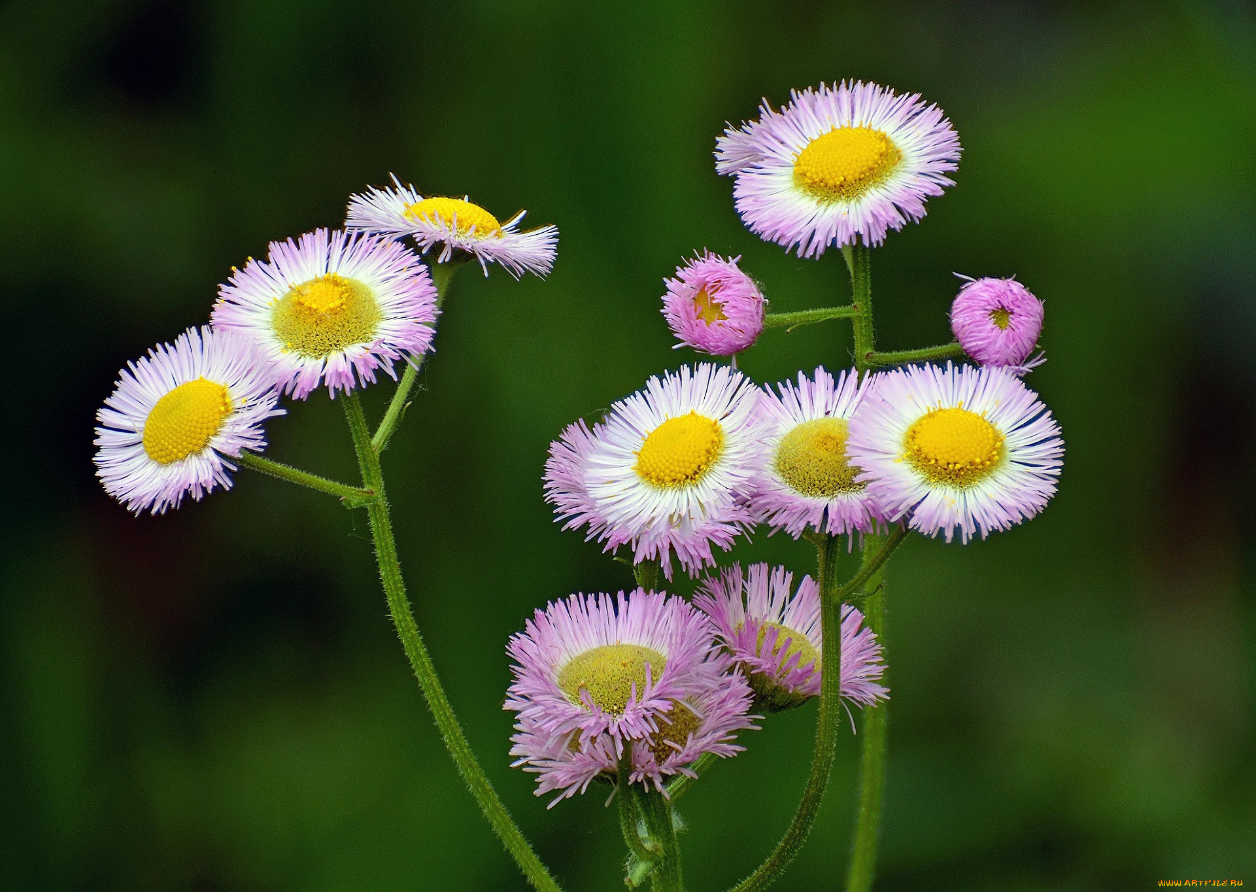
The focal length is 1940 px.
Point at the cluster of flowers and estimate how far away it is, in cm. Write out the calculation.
Pixel: (773, 465)
Edges: (561, 796), (953, 133)
Size in pixels = √((953 − 561)² + (796 − 133)²) = 770 px
Physical size ≈ 6.7 cm
Distance from the camera = focal length × physical size ÷ size in pixels = 1940 × 6.7 ÷ 770 = 16.9 cm
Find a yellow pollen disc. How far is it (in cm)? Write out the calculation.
Pixel: (845, 163)
Edges: (794, 178), (897, 147)
Size in pixels = √((897 − 794)² + (178 − 147)²) = 108 px
Physical size ≈ 1.0 cm
Distance from the camera = focal length × physical size ÷ size in pixels = 1940 × 1.0 ÷ 108 = 18.0 cm
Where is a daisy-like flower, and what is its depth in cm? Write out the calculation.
Pixel: (620, 690)
Edges: (505, 702), (744, 683)
Size in pixels = √((744 − 505)² + (702 − 683)²) = 240 px
Physical size ≈ 2.1 cm
Distance from the camera = focal length × physical size ÷ size in pixels = 1940 × 2.1 ÷ 240 = 17.0 cm
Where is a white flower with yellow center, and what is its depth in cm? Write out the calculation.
Pixel: (837, 165)
Edges: (733, 188), (957, 142)
Size in pixels = √((957 − 733)² + (188 − 142)²) = 229 px
Physical size ≈ 2.2 cm
Distance from the camera = focal length × physical size ÷ size in pixels = 1940 × 2.2 ÷ 229 = 18.6 cm
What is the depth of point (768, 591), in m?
0.179
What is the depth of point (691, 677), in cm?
16.4
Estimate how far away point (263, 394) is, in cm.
17.2
